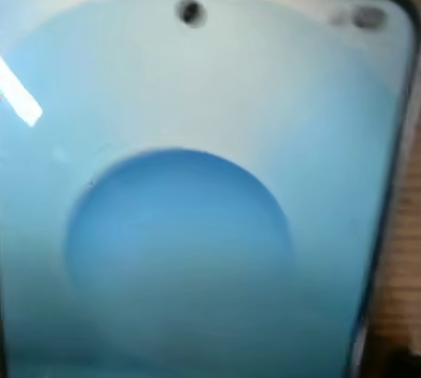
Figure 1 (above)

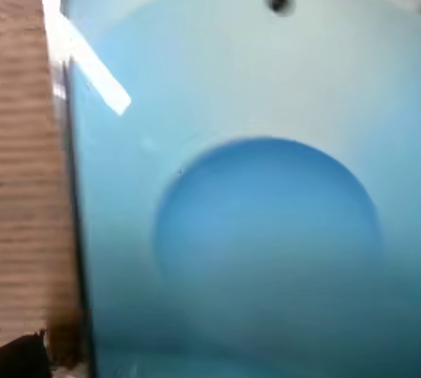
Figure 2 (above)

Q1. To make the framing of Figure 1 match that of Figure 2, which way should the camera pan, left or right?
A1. left

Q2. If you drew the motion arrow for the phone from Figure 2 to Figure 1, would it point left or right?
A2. left

